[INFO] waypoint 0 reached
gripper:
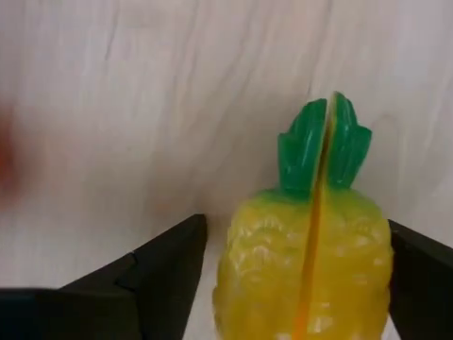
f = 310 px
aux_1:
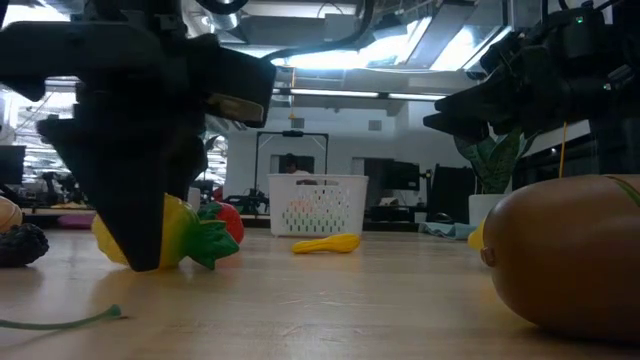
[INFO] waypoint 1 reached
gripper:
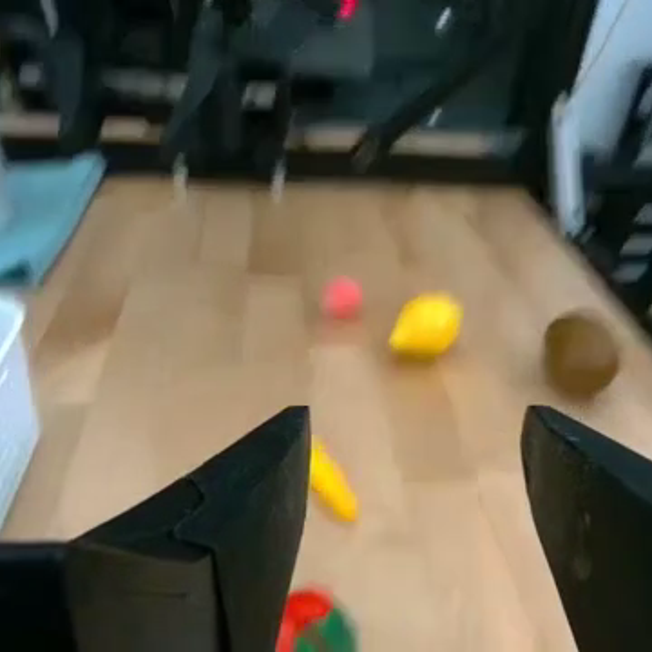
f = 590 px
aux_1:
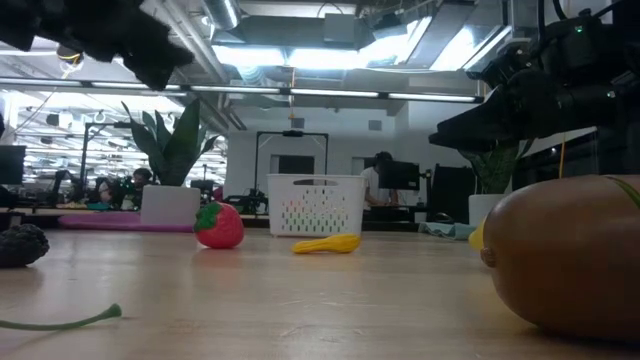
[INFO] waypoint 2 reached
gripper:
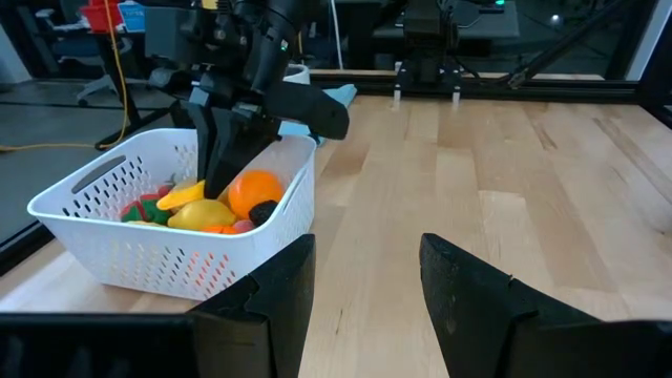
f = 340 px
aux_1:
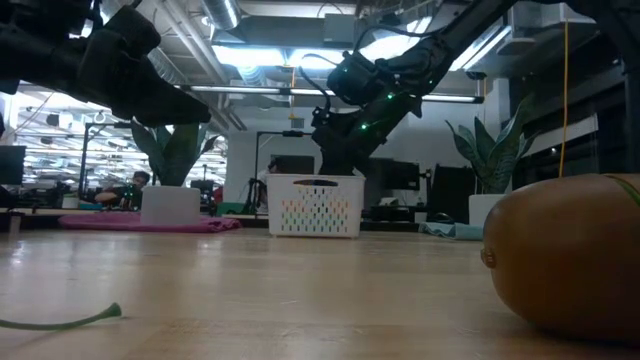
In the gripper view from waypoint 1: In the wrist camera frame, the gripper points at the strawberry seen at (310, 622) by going down.
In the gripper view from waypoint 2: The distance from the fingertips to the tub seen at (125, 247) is twenty-one centimetres.
